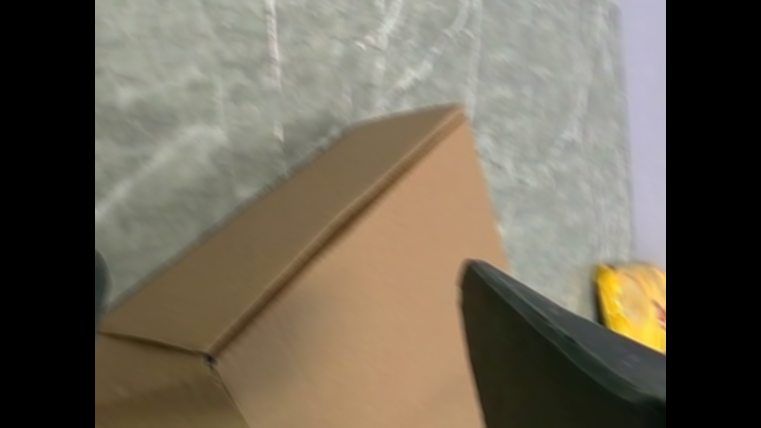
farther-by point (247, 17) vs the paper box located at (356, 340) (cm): 5.3
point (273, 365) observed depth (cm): 18.6
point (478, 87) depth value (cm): 45.9
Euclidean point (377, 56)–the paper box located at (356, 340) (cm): 18.9
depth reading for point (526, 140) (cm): 52.8
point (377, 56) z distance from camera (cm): 35.6
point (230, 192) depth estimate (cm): 26.3
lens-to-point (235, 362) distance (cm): 17.3
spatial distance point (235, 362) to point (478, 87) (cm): 33.2
